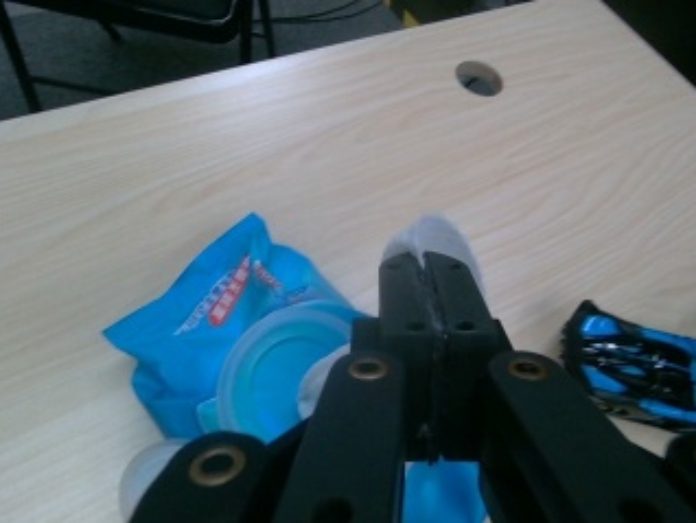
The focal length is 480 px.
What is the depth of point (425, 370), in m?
0.082
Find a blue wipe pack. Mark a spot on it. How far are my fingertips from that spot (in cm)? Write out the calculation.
Where the fingertips would meet: at (414, 294), depth ≈ 11.4 cm
Blue wipe pack: at (230, 276), depth ≈ 27.8 cm
Forward = object depth − fingertip depth = 27.8 − 11.4 = 16.4 cm
Right of the fingertips ≈ -9.4 cm
Down from the fingertips ≈ 0.1 cm
Total distance = √(forward² + right² + down²) = √(16.4² + (-9.4)² + 0.1²) = 18.9 cm
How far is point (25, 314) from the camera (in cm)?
27.7
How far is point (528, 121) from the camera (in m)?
0.446
